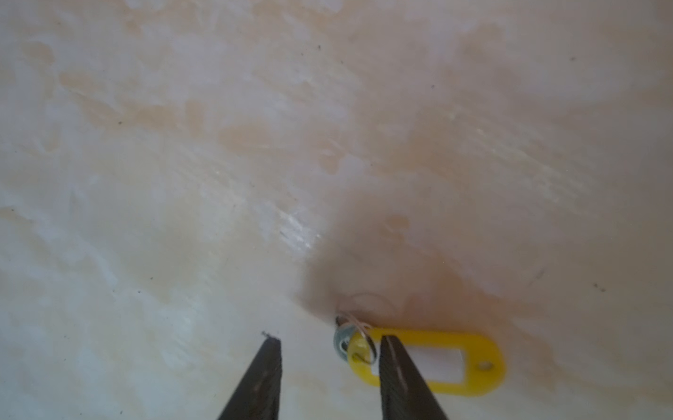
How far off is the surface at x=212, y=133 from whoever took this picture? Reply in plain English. Looking through the camera, the surface at x=212, y=133 is about 0.102 metres away.
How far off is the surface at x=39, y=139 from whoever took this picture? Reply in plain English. Looking through the camera, the surface at x=39, y=139 is about 0.118 metres away.
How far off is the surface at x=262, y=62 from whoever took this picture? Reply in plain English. Looking through the camera, the surface at x=262, y=62 is about 0.091 metres away.
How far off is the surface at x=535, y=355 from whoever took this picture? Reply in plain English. Looking through the camera, the surface at x=535, y=355 is about 0.103 metres away.
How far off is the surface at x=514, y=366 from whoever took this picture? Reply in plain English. Looking through the camera, the surface at x=514, y=366 is about 0.106 metres away.
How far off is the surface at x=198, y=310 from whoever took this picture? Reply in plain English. Looking through the camera, the surface at x=198, y=310 is about 0.127 metres away.
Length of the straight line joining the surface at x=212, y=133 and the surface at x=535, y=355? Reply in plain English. The direct distance between the surface at x=212, y=133 and the surface at x=535, y=355 works out to 0.120 metres.
